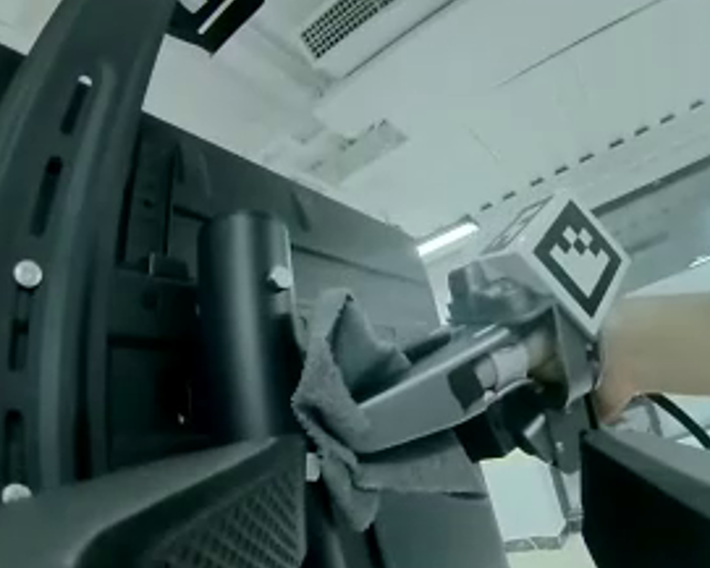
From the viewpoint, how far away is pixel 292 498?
9.0 centimetres

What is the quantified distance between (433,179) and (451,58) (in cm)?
150.6

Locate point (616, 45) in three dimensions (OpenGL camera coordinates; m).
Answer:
(1.453, 1.382, -1.704)

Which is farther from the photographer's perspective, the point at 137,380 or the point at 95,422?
the point at 137,380

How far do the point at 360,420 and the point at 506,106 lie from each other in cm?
248.7

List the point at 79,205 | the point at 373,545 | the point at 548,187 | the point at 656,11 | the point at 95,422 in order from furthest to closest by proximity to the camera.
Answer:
the point at 548,187 → the point at 656,11 → the point at 373,545 → the point at 79,205 → the point at 95,422

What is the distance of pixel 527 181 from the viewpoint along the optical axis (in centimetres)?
317.8

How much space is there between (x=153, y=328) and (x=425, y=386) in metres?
0.141

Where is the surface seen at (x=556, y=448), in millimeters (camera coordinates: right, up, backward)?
(111, -98, -200)

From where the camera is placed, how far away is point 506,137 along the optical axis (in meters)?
2.495

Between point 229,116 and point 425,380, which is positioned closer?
point 425,380

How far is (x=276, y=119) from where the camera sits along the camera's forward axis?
202.8 cm

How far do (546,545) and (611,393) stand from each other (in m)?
3.633

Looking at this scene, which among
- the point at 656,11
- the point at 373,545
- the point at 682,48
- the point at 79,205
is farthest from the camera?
the point at 682,48

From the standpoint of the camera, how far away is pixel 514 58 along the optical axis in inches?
56.33

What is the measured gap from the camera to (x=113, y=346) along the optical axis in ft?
0.607

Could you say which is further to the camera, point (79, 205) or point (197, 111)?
point (197, 111)

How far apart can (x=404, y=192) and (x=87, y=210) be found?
292.8cm

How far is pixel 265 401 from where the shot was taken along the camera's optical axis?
18.6cm

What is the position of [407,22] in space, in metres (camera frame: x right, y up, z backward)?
(0.155, 0.950, -1.255)

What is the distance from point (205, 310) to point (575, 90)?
267.4 cm

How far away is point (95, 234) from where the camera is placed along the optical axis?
0.189m

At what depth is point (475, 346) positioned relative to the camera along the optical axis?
0.605ft
